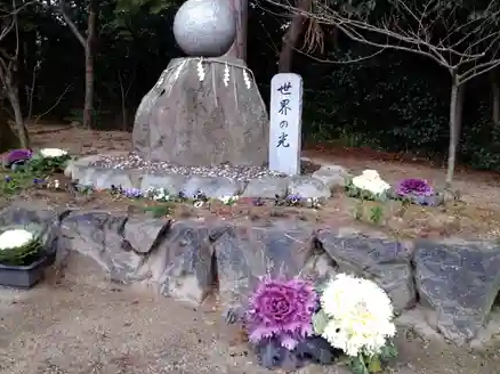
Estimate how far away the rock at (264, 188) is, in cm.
340.8
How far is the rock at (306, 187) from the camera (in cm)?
343.6
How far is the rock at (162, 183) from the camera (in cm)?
347.9
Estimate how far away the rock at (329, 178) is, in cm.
382.4
